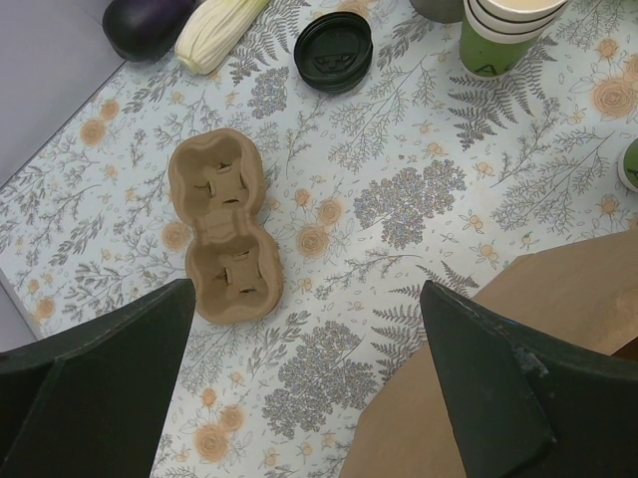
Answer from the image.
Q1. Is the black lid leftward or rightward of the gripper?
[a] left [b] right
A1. [b]

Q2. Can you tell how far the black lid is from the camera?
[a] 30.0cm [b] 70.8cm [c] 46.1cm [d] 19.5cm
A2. [c]

